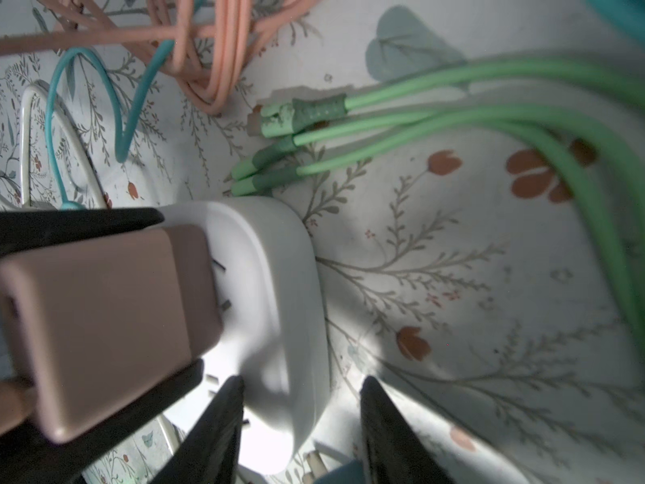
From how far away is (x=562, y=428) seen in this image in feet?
0.261

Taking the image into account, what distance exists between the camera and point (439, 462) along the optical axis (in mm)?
99

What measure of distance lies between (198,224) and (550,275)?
0.338 feet

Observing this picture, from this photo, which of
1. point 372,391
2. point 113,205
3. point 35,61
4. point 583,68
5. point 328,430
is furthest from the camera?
point 35,61

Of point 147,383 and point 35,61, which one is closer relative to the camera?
point 147,383

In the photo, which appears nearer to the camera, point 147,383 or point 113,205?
point 147,383

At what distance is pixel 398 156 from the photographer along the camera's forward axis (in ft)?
0.282

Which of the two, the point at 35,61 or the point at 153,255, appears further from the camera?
the point at 35,61

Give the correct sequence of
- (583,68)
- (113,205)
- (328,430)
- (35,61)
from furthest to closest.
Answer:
1. (35,61)
2. (113,205)
3. (328,430)
4. (583,68)

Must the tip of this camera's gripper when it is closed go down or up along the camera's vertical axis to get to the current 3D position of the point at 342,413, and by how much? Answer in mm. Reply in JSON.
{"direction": "down", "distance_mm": 18}

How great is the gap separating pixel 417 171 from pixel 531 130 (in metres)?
0.027

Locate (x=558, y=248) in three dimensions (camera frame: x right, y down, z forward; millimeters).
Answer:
(59, 1, 73)

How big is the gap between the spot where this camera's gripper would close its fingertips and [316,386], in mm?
8

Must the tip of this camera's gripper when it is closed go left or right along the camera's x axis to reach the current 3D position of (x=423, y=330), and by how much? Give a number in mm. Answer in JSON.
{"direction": "right", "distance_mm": 41}

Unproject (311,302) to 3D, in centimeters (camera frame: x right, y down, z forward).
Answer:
(-0.5, 2.0, 9.8)

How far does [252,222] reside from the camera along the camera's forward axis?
0.084 metres

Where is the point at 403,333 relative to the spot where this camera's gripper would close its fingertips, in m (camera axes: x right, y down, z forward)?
(0.035, -0.019, 0.001)

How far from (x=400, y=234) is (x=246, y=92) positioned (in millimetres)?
81

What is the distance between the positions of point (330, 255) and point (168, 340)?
0.193 ft

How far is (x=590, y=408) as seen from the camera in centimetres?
7.6

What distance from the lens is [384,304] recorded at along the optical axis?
97mm

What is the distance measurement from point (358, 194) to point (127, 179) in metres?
0.154

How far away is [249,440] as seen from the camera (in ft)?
0.324

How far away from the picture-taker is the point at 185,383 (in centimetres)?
7.7

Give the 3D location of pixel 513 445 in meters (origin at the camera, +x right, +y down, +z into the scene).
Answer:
(0.056, 0.056, 0.086)

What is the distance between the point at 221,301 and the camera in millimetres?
91

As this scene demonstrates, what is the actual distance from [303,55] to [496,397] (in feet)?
0.395
